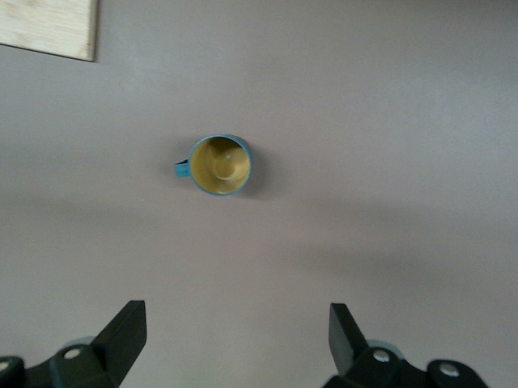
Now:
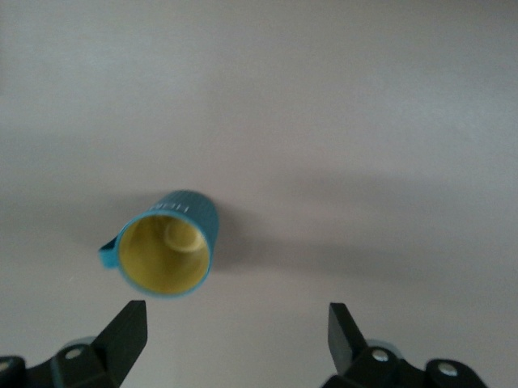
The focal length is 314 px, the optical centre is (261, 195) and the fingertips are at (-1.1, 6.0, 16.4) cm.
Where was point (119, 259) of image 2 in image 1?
[190, 168]
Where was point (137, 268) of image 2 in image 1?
[199, 178]
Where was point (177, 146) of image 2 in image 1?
[225, 103]
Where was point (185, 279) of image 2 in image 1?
[229, 188]
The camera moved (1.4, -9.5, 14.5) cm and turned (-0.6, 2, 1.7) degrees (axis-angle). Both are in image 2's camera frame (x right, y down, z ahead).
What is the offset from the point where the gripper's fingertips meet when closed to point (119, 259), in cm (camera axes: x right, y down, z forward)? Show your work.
Same point in image 1: (190, 168)
Lens distortion: small
Corrected for the turn = (190, 168) rotated by (0.6, -2, -1.7) degrees = (177, 167)
Shift in y = 167 − 259 = -92 px
Pixels from centre = 167 − 195 = -28 px
Depth = (focal length × move down − pixels from centre × move ahead) / shift = (314 × (-9.5) − (-28) × 14.5) / (-92) = (-2983 − (-406)) / (-92) = -2577 / (-92) = 28.0 cm
Right of the camera = (x − centre x) × depth / focal length = (119 − 261) × 28.0 / 314 = -12.7 cm
Down from the camera = (y − centre y) × depth / focal length = (259 − 195) × 28.0 / 314 = 5.7 cm
From the fingertips = (right, down, depth) − fingertips = (-12.7, 5.7, 28.0) − (-1.1, 6.0, 16.4) = (-11.6, -0.3, 11.6) cm
If I closed now, would that point be between the fingertips? no
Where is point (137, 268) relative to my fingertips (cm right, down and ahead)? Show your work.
Same point in image 1: (199, 178)
Lens distortion: small
Corrected for the turn = (199, 178) rotated by (0.6, -2, -1.7) degrees = (187, 177)
Shift in y = 177 − 268 = -91 px
Pixels from centre = 177 − 195 = -18 px
Depth = (focal length × move down − pixels from centre × move ahead) / shift = (314 × (-9.5) − (-18) × 14.5) / (-91) = (-2983 − (-261)) / (-91) = -2722 / (-91) = 29.9 cm
Right of the camera ≈ -11.9 cm
Down from the camera ≈ 7.1 cm
From the fingertips = (right, down, depth) − fingertips = (-11.9, 7.1, 29.9) − (-1.1, 6.0, 16.4) = (-10.8, 1.1, 13.5) cm
If I closed now, would that point be between the fingertips? no
